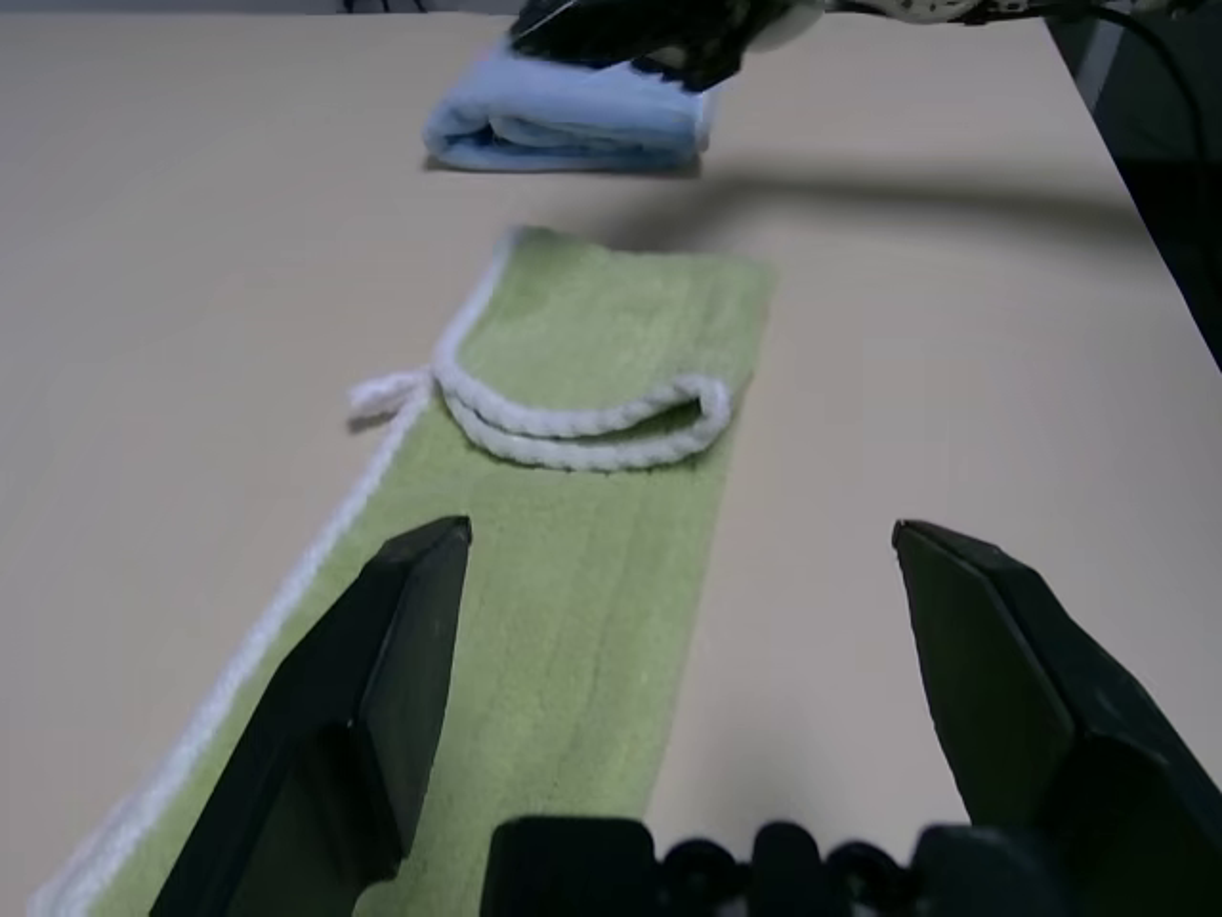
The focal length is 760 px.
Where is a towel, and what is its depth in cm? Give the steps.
Location: (520, 113)
Edges: (439, 105), (710, 119)
Apparent size = √((710 − 439)² + (119 − 105)²) = 271 px
Physical size ≈ 16.8 cm
Distance = focal length × physical size / apparent size = 760 × 16.8 / 271 = 47.1 cm
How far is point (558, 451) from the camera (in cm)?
25.7
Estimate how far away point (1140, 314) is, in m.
0.332
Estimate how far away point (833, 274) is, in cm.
36.4
